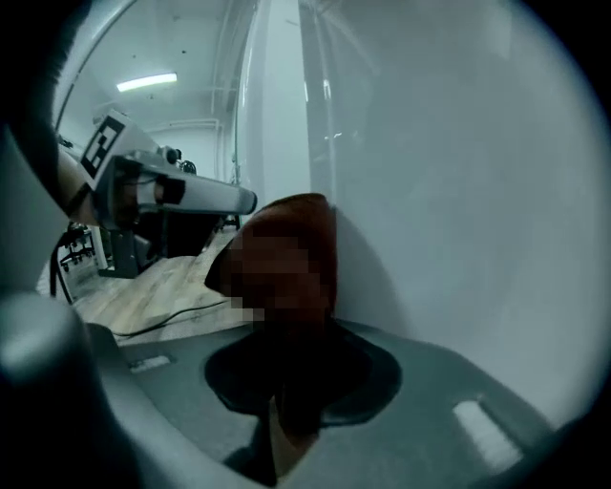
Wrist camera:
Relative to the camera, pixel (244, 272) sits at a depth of 8 cm.
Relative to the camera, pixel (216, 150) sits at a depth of 313 cm.
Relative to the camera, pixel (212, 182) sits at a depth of 9 cm.
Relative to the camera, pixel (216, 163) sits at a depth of 323 cm.
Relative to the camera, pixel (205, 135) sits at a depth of 288 cm.
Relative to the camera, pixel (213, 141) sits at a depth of 305 cm.
